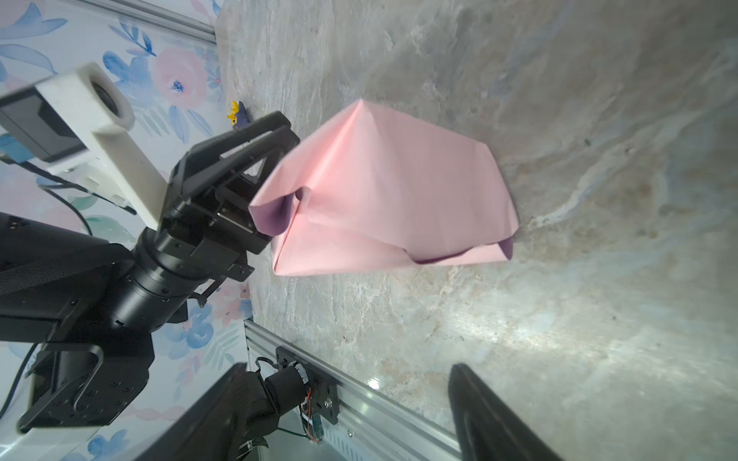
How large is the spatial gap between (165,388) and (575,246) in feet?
2.581

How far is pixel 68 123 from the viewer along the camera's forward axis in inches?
5.24

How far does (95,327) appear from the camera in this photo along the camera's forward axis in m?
0.197

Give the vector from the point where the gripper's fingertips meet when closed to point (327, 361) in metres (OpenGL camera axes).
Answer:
(-0.034, -0.149, -0.325)

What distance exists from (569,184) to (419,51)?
0.550ft

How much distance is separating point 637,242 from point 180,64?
88.2cm

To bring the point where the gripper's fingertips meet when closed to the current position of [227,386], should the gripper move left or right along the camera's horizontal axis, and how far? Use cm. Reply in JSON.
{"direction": "left", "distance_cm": 3.8}

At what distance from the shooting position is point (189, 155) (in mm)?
197

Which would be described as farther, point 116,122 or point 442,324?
point 442,324

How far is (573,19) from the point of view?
16.3cm

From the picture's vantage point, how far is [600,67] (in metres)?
0.156

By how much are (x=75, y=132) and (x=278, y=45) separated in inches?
14.88

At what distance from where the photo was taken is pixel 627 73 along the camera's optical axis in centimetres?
14.9

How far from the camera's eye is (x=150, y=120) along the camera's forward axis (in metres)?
0.613

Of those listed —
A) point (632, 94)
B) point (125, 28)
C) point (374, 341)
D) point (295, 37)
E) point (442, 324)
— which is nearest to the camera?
point (632, 94)

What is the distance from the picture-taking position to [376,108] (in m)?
0.125

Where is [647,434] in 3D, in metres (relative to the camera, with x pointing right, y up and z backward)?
(0.182, -0.116, -0.158)

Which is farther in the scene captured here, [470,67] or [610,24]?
[470,67]

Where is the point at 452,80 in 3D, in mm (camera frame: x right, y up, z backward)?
(88, 121, -223)

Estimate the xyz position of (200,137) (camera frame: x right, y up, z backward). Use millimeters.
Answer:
(-389, 229, -680)

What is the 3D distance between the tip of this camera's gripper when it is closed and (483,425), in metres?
0.046

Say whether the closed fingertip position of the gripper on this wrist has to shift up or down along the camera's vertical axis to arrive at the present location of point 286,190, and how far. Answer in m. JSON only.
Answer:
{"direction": "up", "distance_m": 0.068}

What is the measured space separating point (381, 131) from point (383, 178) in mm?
21

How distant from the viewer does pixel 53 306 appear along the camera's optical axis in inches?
6.54

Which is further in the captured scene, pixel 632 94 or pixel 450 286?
pixel 450 286

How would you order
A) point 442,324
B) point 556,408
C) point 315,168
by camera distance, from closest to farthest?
point 315,168 → point 556,408 → point 442,324

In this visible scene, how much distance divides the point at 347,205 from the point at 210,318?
68.2 cm
